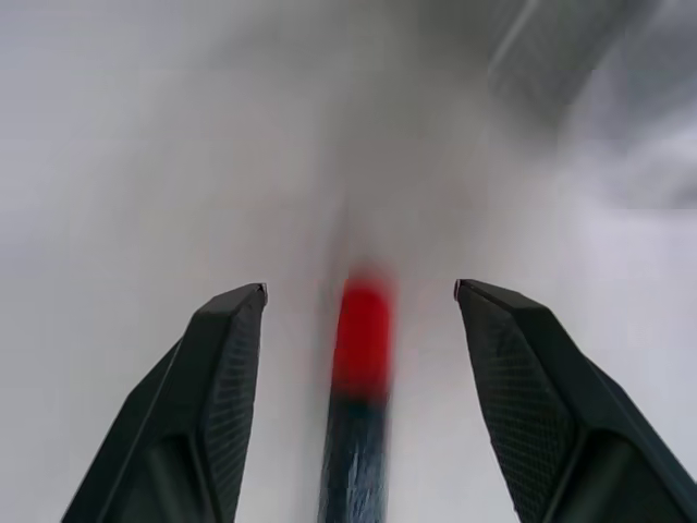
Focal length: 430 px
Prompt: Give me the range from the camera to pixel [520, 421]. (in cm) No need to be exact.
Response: 7 cm

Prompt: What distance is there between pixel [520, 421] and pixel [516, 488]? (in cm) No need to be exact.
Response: 1 cm

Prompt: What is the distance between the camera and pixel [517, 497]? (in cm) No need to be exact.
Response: 7 cm

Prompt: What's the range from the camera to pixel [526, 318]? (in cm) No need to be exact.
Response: 7 cm

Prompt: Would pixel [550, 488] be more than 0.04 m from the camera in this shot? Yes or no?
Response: yes

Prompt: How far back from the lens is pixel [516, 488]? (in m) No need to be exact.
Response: 0.07 m

